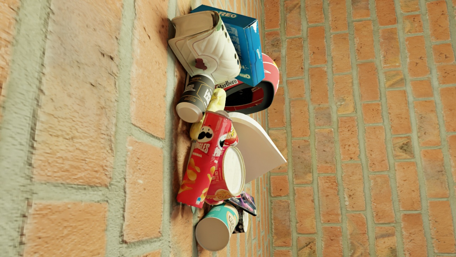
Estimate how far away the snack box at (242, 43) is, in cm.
98.9
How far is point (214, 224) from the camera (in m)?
0.932
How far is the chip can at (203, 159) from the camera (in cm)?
80.9
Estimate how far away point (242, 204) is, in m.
1.064
